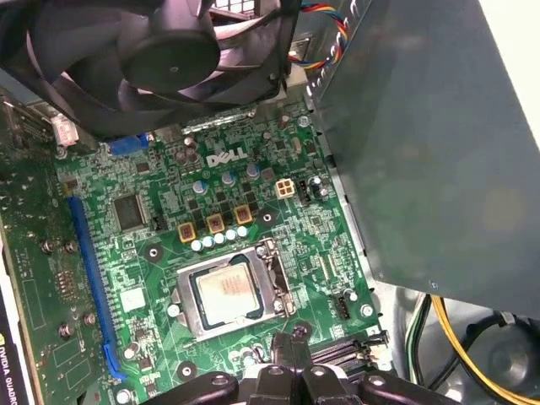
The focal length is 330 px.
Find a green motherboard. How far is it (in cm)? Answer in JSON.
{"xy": [222, 240], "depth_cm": 20.7}
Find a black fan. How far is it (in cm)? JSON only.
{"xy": [128, 67], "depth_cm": 11.7}
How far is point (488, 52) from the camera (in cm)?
9.1
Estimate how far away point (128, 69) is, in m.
0.118
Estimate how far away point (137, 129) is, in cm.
16.4
